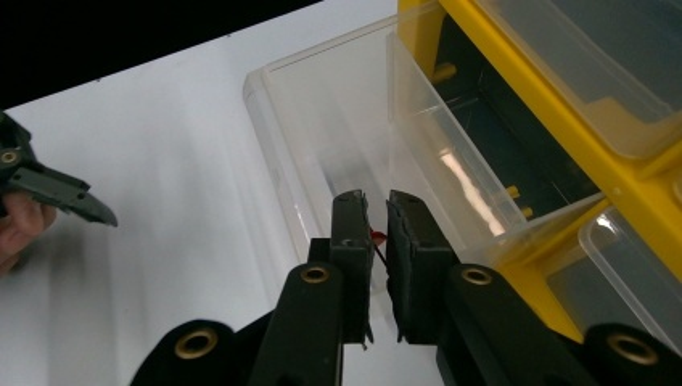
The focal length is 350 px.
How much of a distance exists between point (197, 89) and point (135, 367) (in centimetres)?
22.3

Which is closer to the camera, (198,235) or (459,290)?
(459,290)

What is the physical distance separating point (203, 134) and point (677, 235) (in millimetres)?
288

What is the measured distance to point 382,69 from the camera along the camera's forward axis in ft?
0.653

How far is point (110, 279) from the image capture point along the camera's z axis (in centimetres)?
23.9

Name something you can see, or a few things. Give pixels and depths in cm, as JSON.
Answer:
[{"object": "drawer", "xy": [322, 121], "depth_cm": 21.6}, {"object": "organizer", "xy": [563, 121], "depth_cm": 12.2}]

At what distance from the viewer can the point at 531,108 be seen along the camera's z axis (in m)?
0.134

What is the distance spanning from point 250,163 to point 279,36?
5.55 inches

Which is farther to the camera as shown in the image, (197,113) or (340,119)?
(197,113)

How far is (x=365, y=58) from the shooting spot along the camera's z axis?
0.187 metres

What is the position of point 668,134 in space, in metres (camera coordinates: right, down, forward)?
(0.089, -0.016, 0.095)

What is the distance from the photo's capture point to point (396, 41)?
17.8 cm

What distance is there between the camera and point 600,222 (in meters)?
0.119

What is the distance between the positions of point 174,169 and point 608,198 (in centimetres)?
27.2

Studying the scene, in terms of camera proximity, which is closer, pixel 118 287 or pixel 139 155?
pixel 118 287

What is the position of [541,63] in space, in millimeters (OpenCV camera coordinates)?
(70, -45, 121)

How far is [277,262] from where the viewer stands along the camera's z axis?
232 mm

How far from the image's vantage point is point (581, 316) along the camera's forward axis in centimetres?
16.7
